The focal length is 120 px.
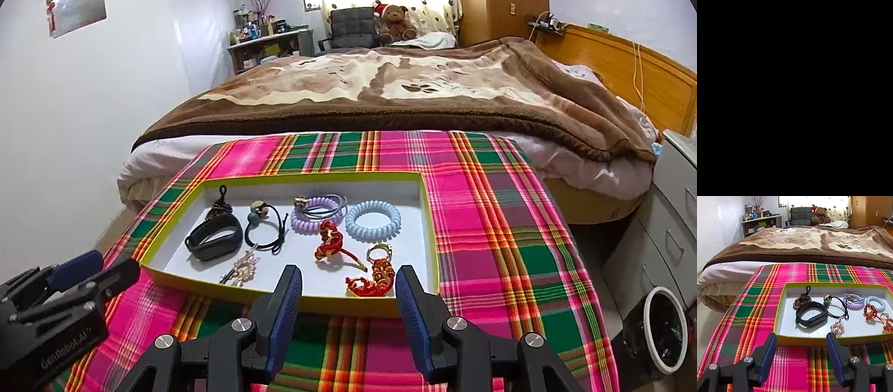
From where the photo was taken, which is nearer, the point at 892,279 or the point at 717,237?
the point at 892,279

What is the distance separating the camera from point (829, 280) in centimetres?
35.9

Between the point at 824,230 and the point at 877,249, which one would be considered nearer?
the point at 877,249

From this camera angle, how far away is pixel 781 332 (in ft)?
0.727

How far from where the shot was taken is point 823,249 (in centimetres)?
75.3

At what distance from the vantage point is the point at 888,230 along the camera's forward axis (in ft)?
4.485

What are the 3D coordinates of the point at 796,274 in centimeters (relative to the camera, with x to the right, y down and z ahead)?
(0.4, -6.3, 39.5)

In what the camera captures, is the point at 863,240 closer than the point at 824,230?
Yes

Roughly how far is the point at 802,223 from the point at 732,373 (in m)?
2.516

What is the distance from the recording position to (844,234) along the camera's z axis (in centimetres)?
133.5

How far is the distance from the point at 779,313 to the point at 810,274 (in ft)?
0.663

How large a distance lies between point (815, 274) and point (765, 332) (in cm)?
24.7

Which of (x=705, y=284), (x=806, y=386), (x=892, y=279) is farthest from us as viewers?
(x=705, y=284)

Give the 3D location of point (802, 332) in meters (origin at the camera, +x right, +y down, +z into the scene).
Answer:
(0.013, 0.071, 0.218)

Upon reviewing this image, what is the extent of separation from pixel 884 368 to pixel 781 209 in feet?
9.454

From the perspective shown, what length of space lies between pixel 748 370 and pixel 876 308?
0.282 m

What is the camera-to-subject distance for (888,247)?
1.002m

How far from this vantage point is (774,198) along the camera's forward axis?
2.057 meters

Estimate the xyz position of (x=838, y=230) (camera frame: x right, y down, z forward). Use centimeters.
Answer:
(62.7, -96.4, 159.3)

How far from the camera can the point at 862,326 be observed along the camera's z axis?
0.707 feet

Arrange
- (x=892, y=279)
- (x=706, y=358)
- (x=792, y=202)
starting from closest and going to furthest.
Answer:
(x=706, y=358) → (x=892, y=279) → (x=792, y=202)

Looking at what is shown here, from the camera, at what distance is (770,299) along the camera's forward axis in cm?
30.3

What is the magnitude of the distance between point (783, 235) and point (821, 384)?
128.7 centimetres
